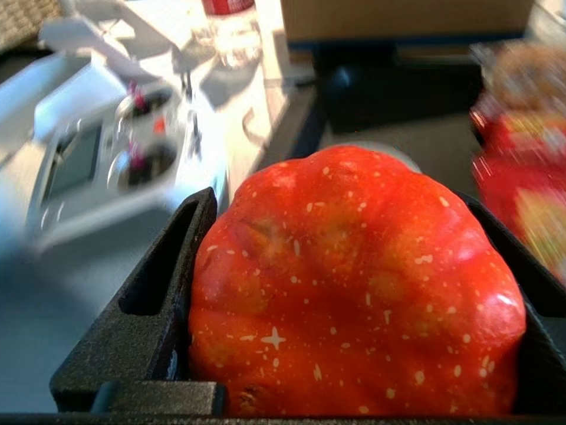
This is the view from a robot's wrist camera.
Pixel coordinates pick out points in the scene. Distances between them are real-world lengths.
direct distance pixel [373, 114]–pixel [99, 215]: 11.0 inches.
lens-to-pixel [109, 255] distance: 12.6 inches.
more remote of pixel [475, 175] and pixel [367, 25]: Pixel [367, 25].
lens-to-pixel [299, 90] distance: 15.9 inches.
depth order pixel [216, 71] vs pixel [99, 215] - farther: Pixel [216, 71].
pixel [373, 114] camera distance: 15.8 inches.
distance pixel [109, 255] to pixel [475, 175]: 12.2 inches.
